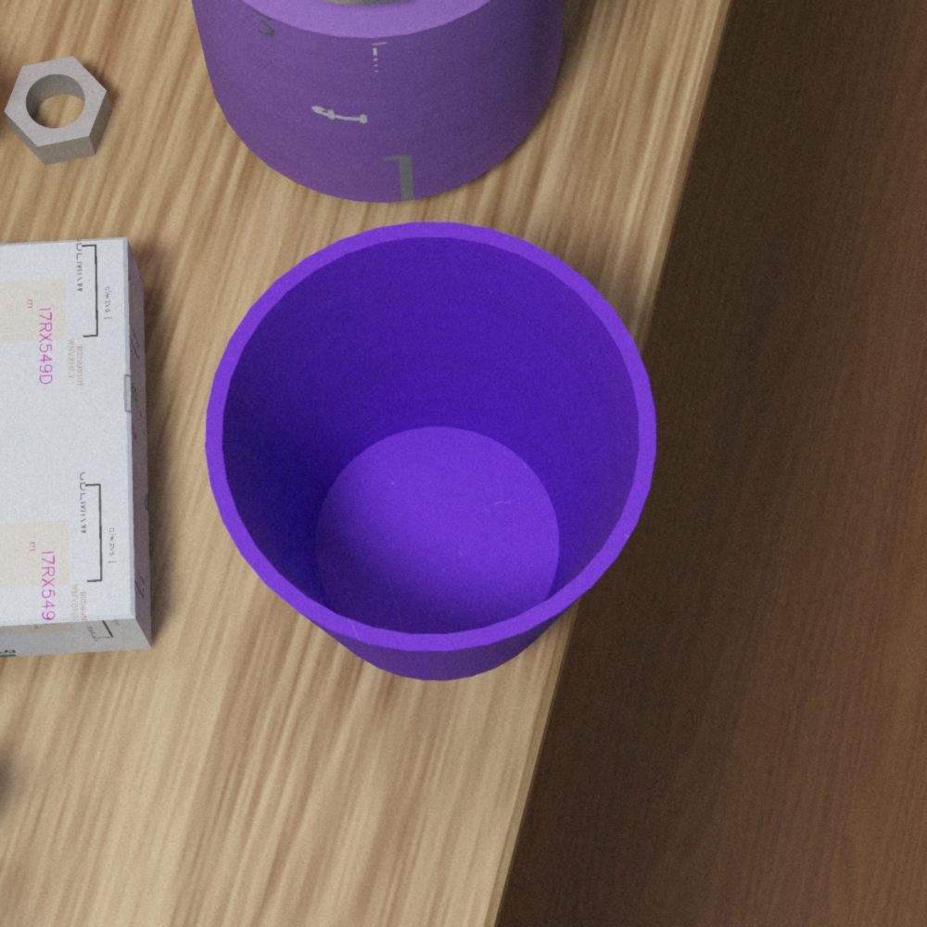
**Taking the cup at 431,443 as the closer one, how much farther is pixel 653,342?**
73.2cm

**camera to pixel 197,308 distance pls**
54.9cm

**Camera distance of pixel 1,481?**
50.9cm

